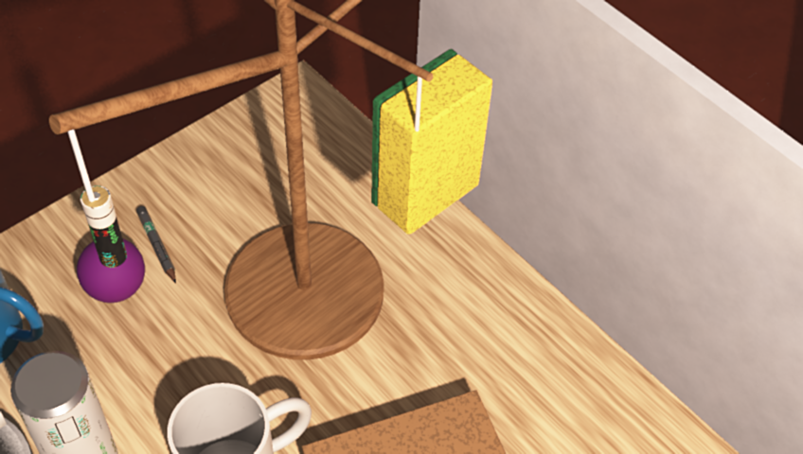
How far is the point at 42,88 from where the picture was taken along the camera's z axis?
2188mm

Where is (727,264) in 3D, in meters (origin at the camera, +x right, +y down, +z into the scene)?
(0.308, 0.035, 1.094)

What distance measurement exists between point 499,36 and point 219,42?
119.0 centimetres

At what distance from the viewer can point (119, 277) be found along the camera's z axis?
96.0 centimetres

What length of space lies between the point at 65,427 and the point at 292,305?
0.240 m

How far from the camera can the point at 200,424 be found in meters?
0.882

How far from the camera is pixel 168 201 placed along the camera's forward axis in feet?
3.493

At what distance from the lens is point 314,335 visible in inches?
38.11

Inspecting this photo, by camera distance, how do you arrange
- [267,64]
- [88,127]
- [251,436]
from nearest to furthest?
[267,64] → [251,436] → [88,127]

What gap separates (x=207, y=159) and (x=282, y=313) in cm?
19.8

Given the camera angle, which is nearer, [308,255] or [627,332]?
[308,255]

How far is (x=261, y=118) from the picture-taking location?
44.44 inches

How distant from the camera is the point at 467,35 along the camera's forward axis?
48.64 inches

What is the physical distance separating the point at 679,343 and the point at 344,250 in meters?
0.417

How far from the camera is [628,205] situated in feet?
3.839

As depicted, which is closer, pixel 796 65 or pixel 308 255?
pixel 308 255

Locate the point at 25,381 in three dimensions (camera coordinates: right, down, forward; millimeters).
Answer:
(-260, 107, 800)
